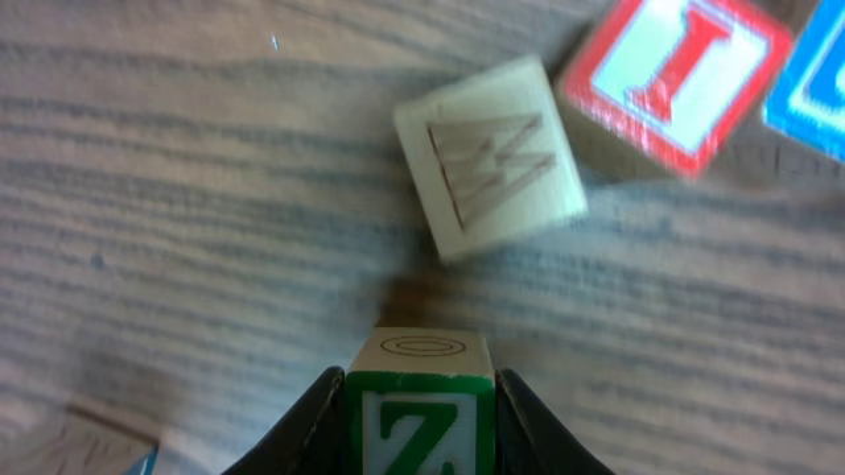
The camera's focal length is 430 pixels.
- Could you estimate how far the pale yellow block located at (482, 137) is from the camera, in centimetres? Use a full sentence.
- Relative to the camera, the pale yellow block located at (482, 137) sits at a depth of 7.8 cm.
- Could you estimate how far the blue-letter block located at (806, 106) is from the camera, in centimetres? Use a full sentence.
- Relative to the camera, the blue-letter block located at (806, 106) sits at a depth of 7.4 cm.
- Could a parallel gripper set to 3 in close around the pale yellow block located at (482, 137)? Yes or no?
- Yes
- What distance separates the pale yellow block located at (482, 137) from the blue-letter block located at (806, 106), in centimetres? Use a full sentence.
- The Euclidean distance from the pale yellow block located at (482, 137) to the blue-letter block located at (806, 106) measures 5.6 cm.
